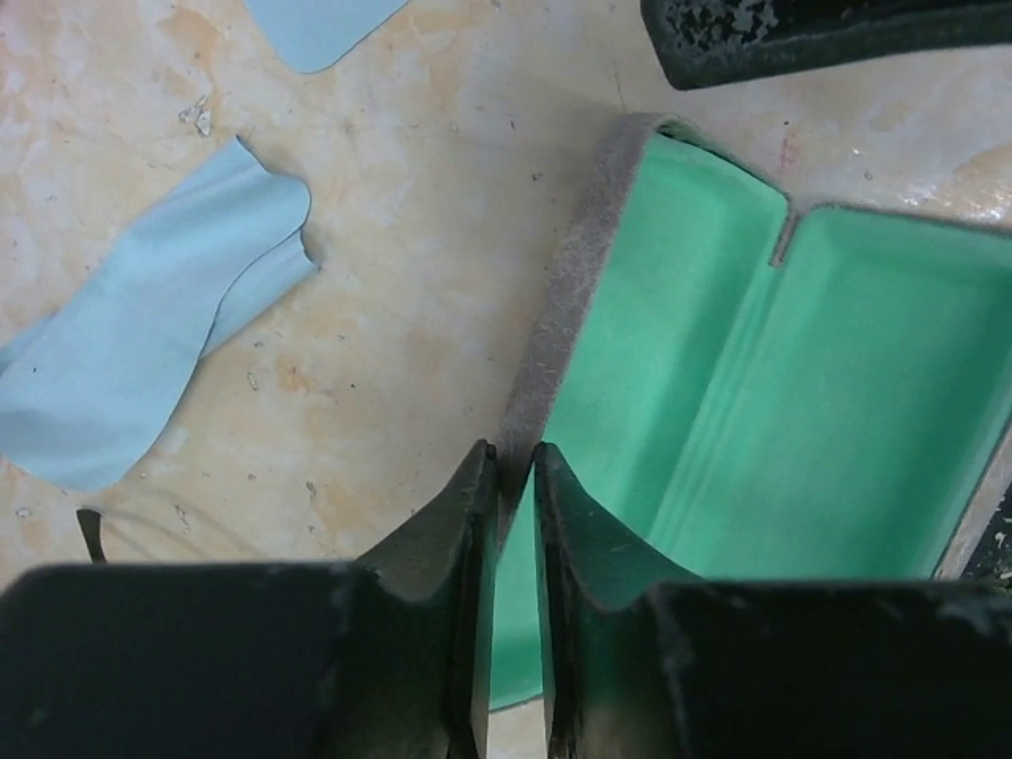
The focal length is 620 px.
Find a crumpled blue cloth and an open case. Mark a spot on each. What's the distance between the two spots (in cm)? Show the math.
Crumpled blue cloth: pixel (152, 354), depth ~ 20.6 cm
Open case: pixel (759, 364), depth ~ 17.6 cm
Gap across the image ~ 19.2 cm
Depth gap = 20.6 - 17.6 = 3.0 cm
Total distance = sqrt(gap across the image**2 + depth gap**2) = sqrt(19.2**2 + 3.0**2) = 19.4 cm
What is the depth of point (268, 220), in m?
0.20
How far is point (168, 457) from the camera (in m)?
0.22
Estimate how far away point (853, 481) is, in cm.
16.2
